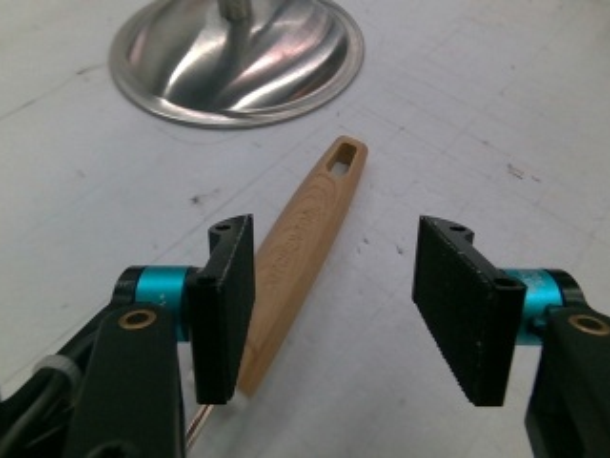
camera-to-point [372, 149] distance: 20.1 centimeters
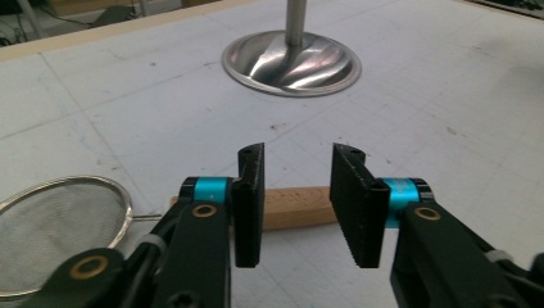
camera-to-point [77, 148] distance: 19.3 centimeters
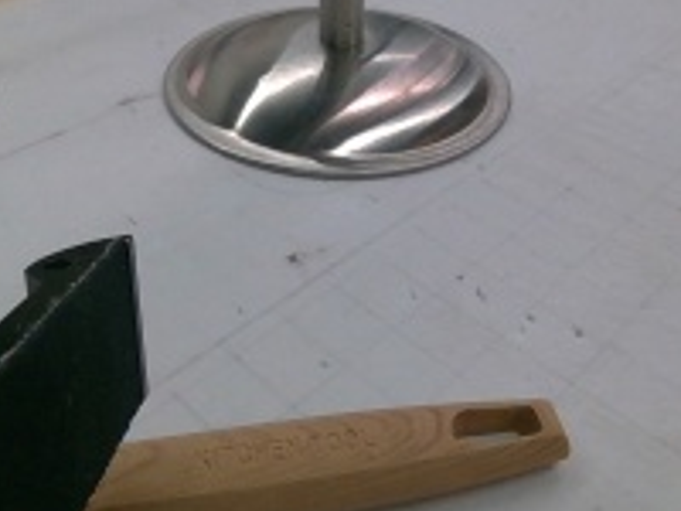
camera-to-point [165, 236] distance: 24.1 centimeters
